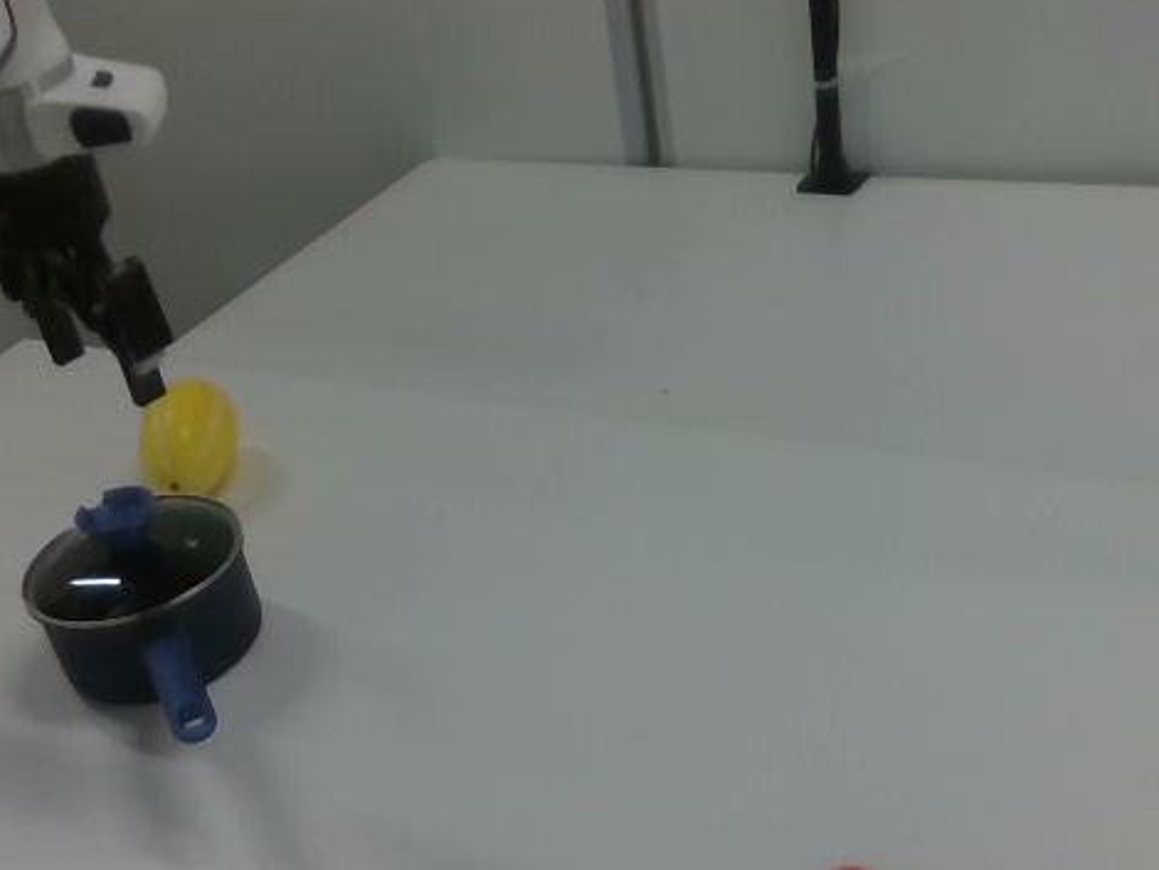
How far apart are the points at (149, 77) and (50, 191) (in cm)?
9.0
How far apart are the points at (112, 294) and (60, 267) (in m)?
0.054
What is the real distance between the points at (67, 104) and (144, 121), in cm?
4.2
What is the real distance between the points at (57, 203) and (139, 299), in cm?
7.2
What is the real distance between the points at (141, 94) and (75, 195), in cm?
7.5
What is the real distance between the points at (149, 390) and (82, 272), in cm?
8.7
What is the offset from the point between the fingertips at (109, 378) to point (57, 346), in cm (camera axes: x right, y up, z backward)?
-3.9, 2.3, -1.1
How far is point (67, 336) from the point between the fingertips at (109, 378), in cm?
4.7
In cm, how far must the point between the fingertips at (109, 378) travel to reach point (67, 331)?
4.9
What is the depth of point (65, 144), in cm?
86.6
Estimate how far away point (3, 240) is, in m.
0.903
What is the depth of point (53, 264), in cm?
93.7
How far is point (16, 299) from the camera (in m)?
1.001
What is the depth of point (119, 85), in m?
0.880
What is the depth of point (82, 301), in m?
0.933
